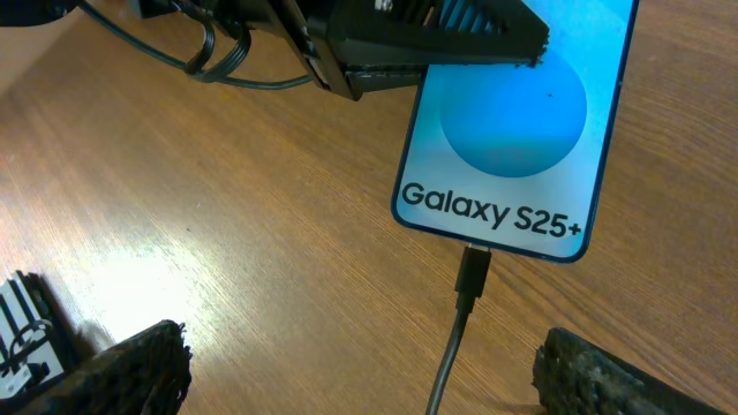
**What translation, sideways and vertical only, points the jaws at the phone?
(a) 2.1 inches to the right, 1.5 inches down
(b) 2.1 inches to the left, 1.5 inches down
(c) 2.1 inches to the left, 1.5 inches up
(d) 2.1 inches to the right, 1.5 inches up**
(d) 2.1 inches to the right, 1.5 inches up

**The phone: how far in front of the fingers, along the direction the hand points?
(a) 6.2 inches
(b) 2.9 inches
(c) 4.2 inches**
(b) 2.9 inches

